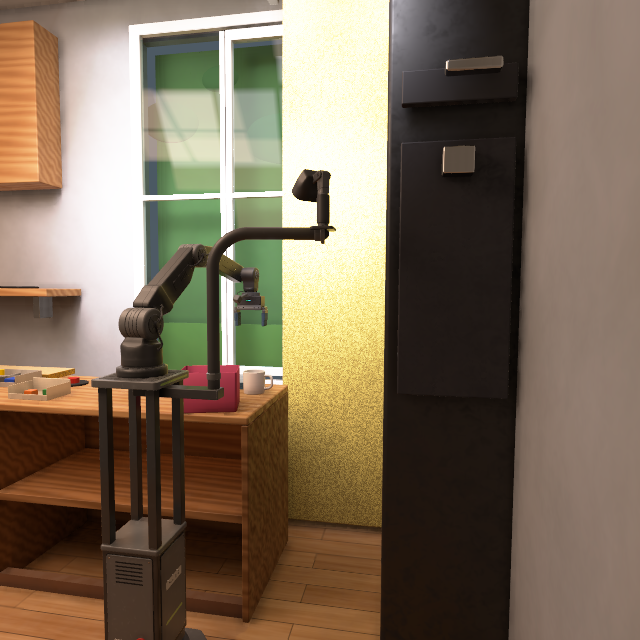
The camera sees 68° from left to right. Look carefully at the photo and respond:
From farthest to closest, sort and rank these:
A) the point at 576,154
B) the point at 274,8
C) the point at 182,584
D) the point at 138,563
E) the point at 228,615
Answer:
the point at 274,8, the point at 228,615, the point at 182,584, the point at 138,563, the point at 576,154

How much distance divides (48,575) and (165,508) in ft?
1.95

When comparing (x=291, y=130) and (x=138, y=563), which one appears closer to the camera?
(x=138, y=563)

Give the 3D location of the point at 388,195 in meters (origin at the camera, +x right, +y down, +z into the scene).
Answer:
(0.196, -0.356, 1.356)

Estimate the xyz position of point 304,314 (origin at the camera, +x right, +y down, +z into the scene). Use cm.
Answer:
(-7.3, -2.6, 224.0)

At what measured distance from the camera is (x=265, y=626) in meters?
1.61

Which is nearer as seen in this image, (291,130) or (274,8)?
(291,130)

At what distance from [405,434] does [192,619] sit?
3.352ft

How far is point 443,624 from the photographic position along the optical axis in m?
1.41

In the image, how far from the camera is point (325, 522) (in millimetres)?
2335

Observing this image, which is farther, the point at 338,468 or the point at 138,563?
the point at 338,468

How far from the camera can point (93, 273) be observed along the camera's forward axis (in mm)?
2669

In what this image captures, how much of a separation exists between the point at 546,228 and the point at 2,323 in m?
2.95

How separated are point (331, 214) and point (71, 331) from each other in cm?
166.3

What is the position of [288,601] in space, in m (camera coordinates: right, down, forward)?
(-0.116, 1.035, 1.745)

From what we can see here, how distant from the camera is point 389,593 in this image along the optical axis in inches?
56.24

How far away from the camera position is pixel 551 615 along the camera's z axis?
3.231 feet

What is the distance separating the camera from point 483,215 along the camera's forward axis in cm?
127.3

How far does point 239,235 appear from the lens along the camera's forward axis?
120.0cm

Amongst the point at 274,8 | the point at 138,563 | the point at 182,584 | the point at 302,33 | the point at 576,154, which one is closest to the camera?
the point at 576,154

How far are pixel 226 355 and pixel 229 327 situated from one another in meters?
0.15

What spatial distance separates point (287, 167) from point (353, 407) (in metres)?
1.16

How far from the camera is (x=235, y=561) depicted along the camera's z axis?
199.8cm
